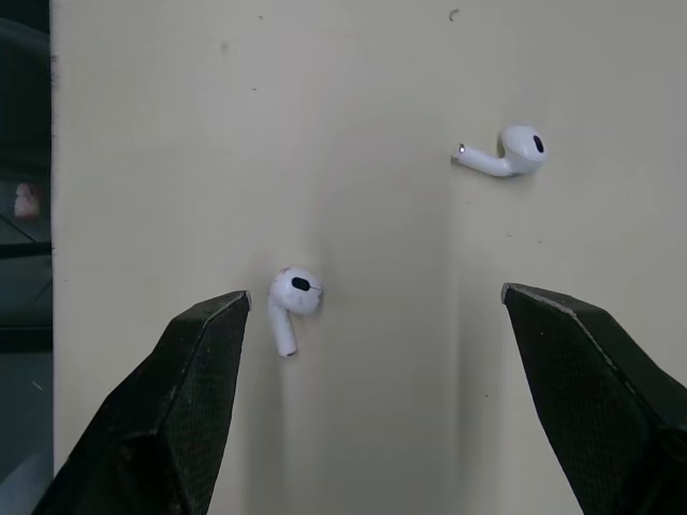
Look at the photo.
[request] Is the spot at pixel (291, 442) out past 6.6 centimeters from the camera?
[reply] yes
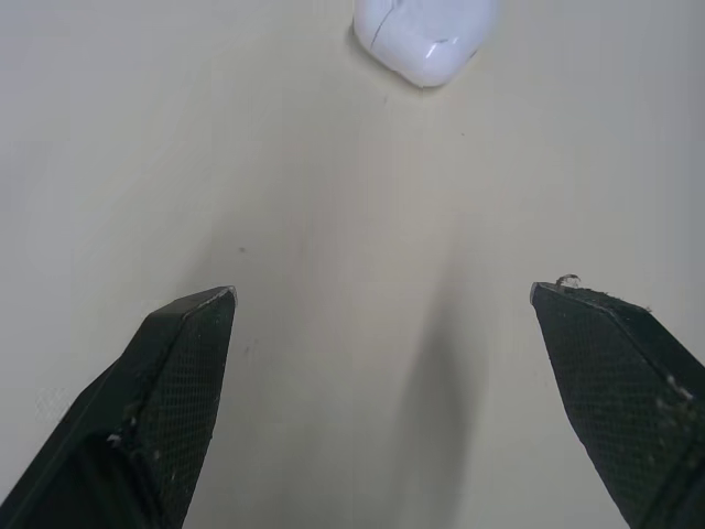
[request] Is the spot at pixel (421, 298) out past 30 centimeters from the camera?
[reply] no
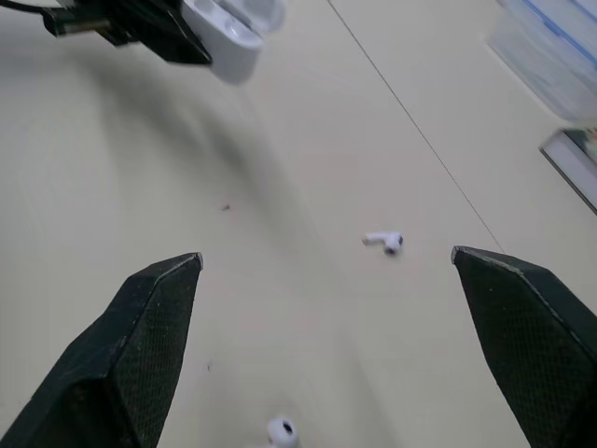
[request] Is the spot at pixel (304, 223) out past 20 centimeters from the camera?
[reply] yes
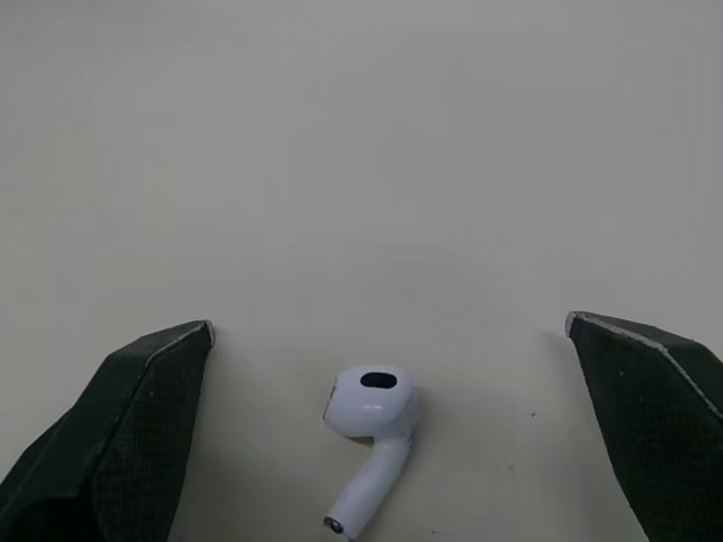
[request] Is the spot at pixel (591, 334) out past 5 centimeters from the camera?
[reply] yes
